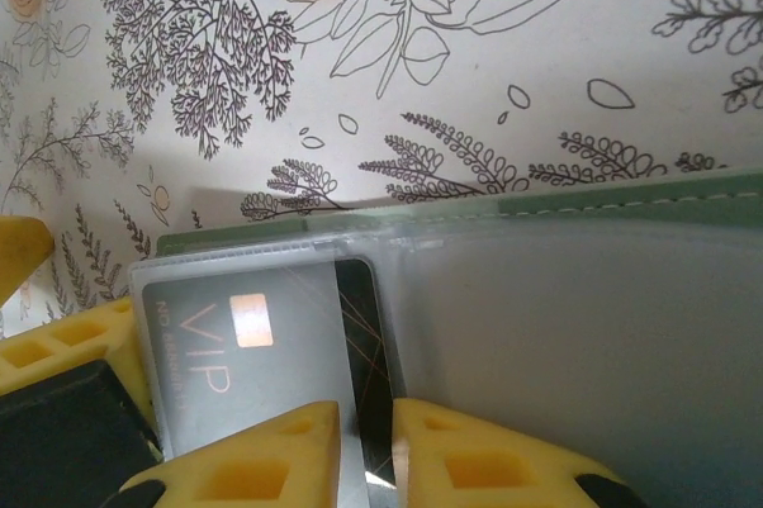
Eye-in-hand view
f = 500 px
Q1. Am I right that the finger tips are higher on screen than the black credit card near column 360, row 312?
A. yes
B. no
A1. B

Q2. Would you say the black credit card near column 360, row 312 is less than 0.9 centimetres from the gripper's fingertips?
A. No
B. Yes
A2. A

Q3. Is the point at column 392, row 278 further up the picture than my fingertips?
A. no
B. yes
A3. B

